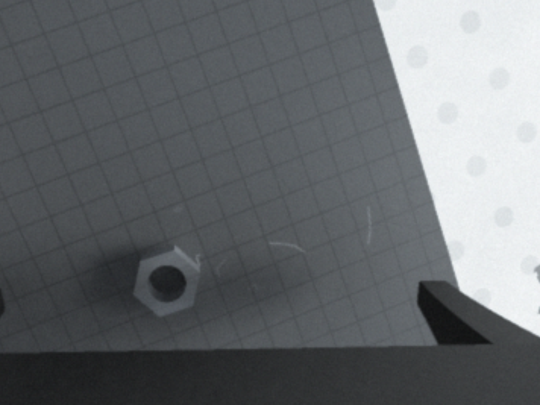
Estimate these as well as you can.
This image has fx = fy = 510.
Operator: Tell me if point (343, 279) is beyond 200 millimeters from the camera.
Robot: No.
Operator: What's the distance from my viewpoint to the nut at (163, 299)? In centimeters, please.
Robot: Roughly 13.6 centimeters.
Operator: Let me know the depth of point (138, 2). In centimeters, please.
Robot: Roughly 13.4 centimeters.
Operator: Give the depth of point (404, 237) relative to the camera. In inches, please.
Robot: Roughly 6.0 inches.
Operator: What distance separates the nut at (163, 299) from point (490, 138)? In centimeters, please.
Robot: Roughly 10.6 centimeters.
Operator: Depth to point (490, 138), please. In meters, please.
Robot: Roughly 0.154 meters.
